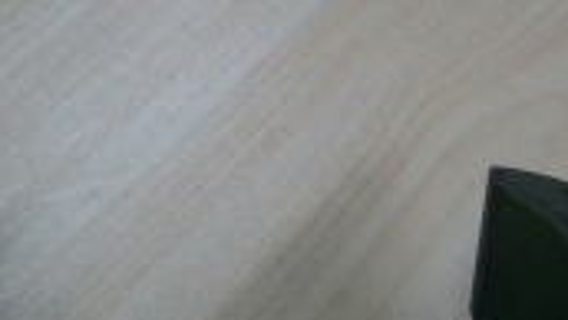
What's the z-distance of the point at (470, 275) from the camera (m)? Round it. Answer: Its depth is about 0.13 m.
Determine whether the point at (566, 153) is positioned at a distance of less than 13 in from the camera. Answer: yes
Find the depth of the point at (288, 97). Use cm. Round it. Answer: Around 13 cm.
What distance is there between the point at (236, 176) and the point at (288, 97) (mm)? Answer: Just about 19 mm.
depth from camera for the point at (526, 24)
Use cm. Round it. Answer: The depth is 16 cm.
